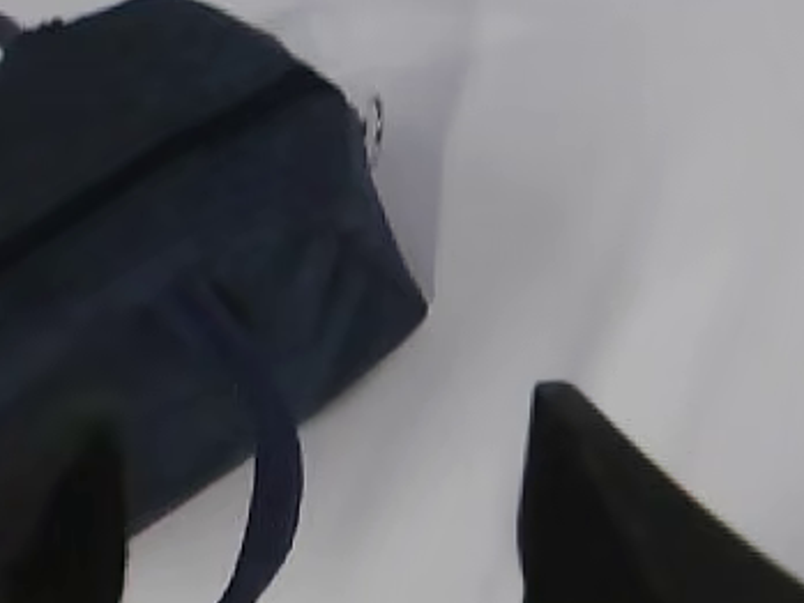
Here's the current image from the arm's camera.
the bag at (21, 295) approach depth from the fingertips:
19.2 cm
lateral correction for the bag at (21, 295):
left
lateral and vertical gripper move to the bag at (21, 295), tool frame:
8.1 cm to the left, then 8.0 cm down
